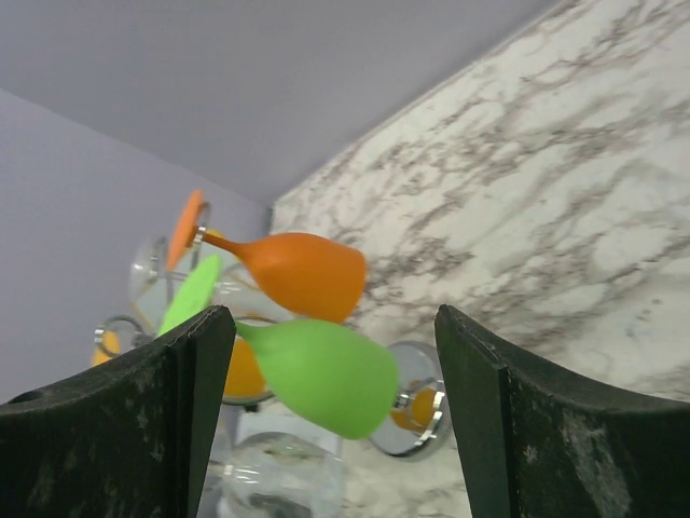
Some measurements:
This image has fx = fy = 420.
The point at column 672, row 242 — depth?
About 379 mm
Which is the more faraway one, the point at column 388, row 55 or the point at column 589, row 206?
The point at column 388, row 55
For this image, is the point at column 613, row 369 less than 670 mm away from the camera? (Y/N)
Y
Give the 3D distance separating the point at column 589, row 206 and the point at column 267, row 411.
About 615 mm
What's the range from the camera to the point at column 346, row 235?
About 775 mm
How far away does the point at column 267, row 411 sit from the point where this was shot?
About 771 mm
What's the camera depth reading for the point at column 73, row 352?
About 729 mm
